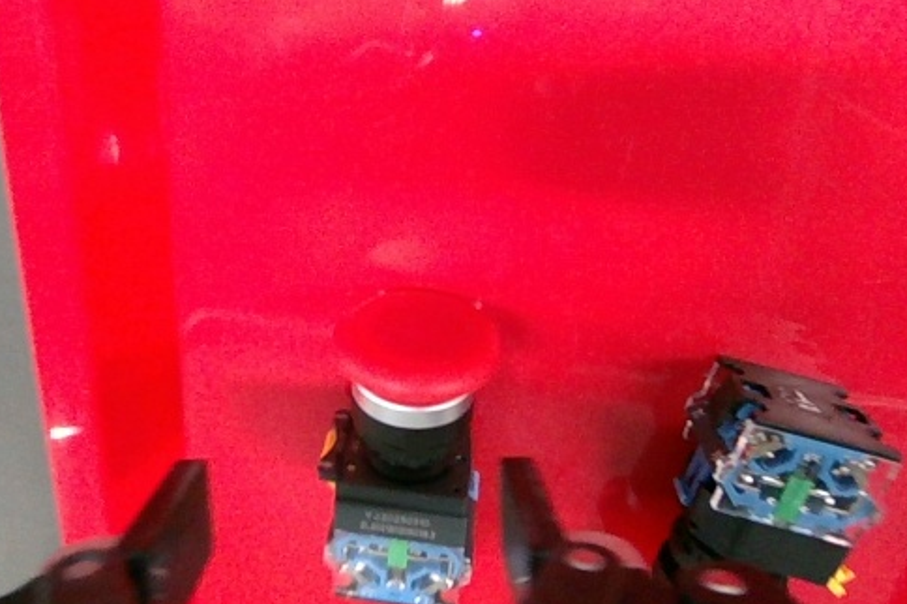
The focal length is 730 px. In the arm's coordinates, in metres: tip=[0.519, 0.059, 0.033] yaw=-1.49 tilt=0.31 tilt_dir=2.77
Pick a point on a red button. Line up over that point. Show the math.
Red button: at (422, 347)
Spot straight below the gripper: (365, 489)
Offset right in the picture ≈ 0.014 m
Offset up in the picture ≈ 0.037 m
Picture right, in the arm's axes = (cos(yaw), sin(yaw)) = (cos(-1.49), sin(-1.49)) = (0.081, -0.997)
Picture up, in the arm's axes = (-sin(yaw), cos(yaw)) = (0.997, 0.081)
Move = offset right × picture right + offset up × picture up = 0.014 × (0.081, -0.997) + 0.037 × (0.997, 0.081) = (0.038, -0.011) m
Target = tip + move = (0.519, 0.059) + (0.038, -0.011) = (0.557, 0.048) m
Distance to move = √(0.038² + (-0.011)²) = 0.040 m
Lined up before moving (within 0.02 m)? 0.040 ≥ 0.02, so no
